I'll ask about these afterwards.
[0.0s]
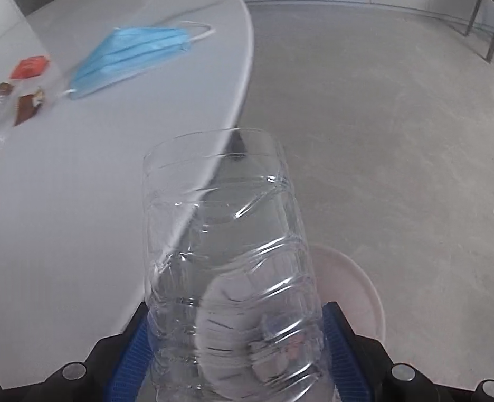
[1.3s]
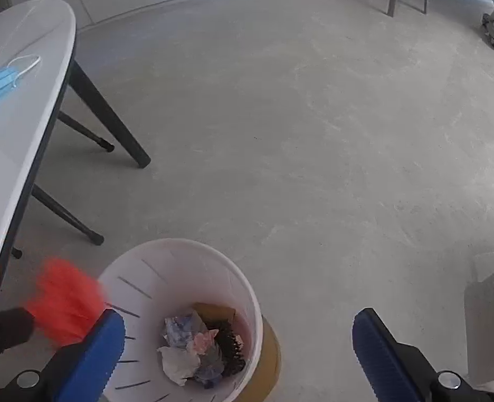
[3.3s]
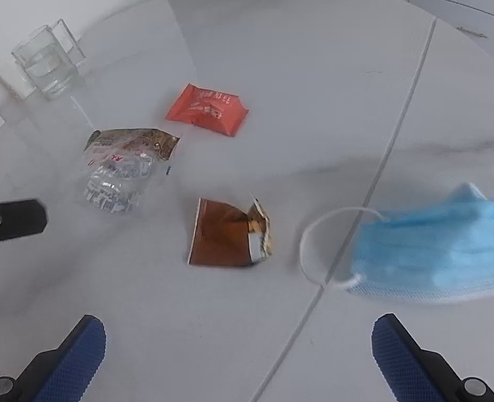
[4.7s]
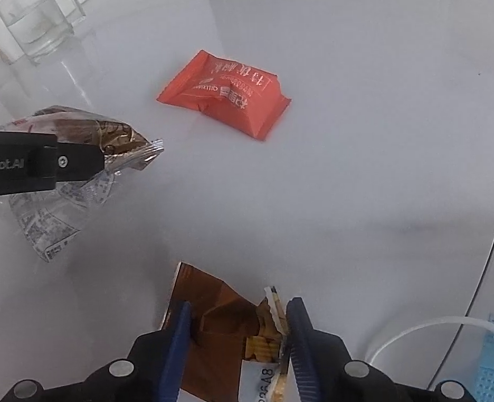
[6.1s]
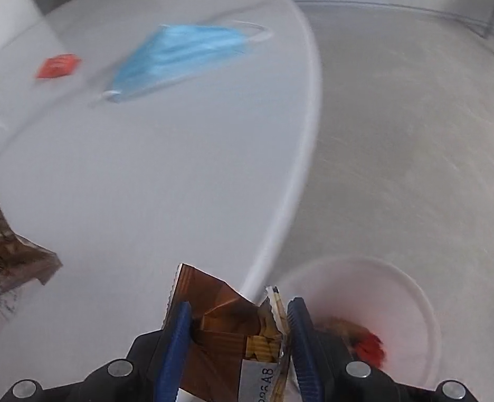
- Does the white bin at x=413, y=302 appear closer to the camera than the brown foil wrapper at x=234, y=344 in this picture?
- nope
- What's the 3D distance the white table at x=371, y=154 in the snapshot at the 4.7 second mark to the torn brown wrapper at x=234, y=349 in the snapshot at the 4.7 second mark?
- 5.0 inches
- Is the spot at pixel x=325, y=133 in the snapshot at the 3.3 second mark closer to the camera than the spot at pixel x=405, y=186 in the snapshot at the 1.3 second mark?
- yep
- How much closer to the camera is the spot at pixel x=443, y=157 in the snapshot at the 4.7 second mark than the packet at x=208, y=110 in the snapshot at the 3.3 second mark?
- 6.2 inches
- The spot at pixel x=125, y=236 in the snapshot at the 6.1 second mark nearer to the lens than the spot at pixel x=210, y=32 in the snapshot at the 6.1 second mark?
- yep
